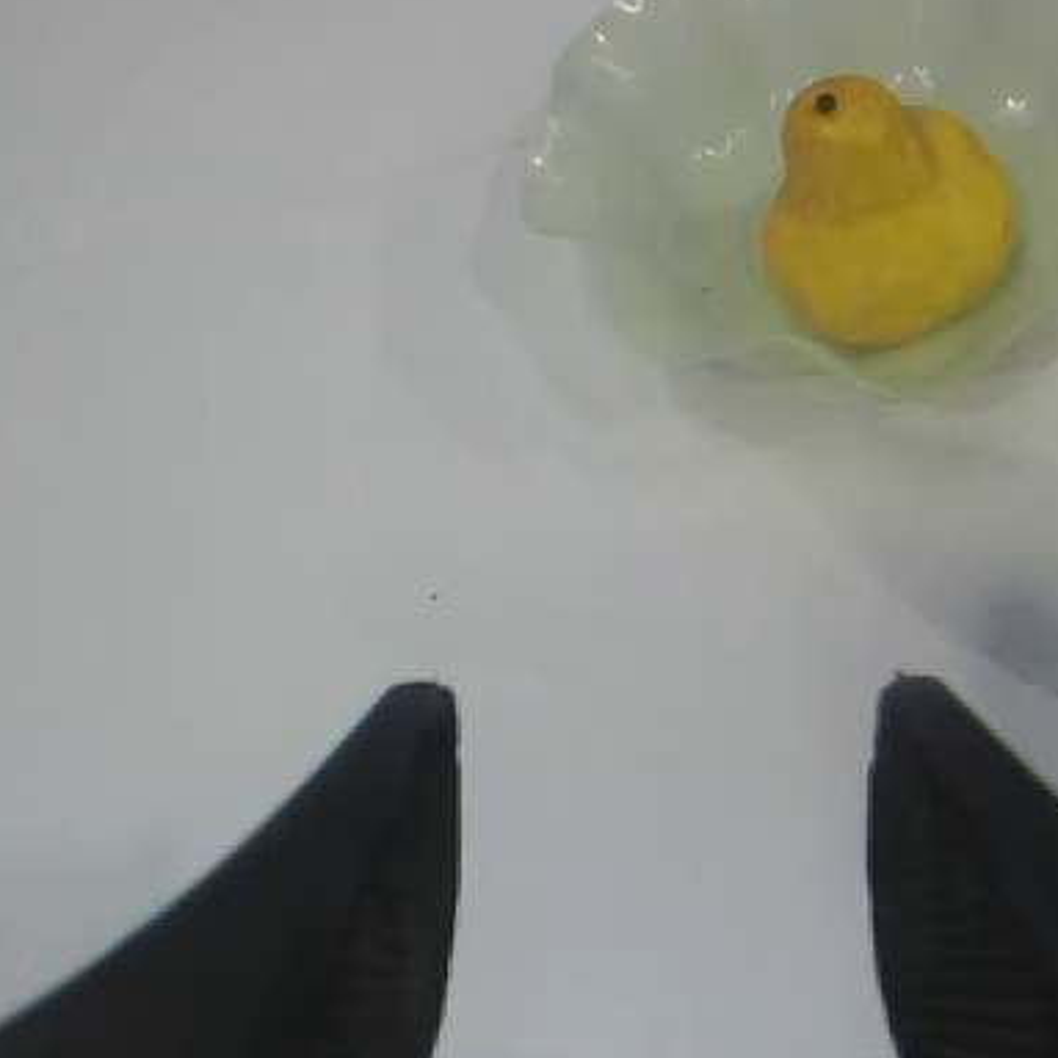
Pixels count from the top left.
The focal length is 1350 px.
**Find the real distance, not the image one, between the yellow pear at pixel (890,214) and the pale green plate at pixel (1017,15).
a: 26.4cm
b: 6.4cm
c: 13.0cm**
c

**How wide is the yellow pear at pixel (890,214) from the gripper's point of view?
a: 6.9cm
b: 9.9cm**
a

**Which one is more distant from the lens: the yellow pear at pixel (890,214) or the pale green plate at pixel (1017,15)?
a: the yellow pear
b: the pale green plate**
b

